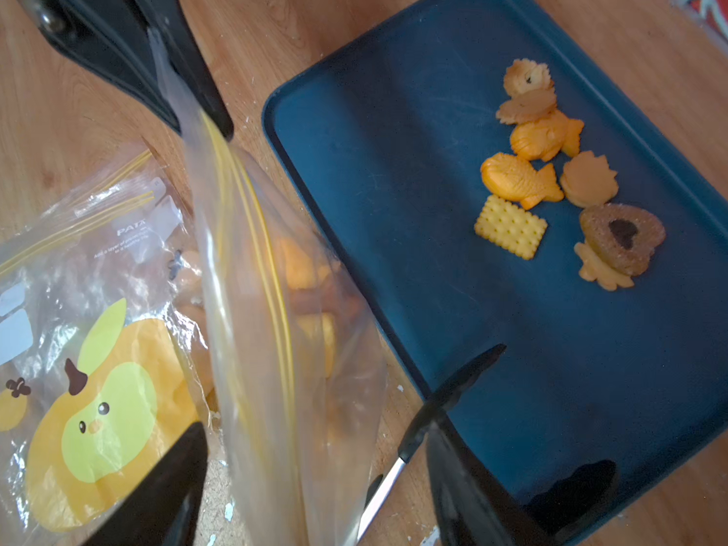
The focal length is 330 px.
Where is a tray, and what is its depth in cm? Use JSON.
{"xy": [366, 117], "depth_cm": 29.4}
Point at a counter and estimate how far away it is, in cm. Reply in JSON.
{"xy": [12, 92], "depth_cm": 33.1}
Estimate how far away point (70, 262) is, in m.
0.274
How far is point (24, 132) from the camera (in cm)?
32.0
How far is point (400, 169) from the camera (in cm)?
28.2
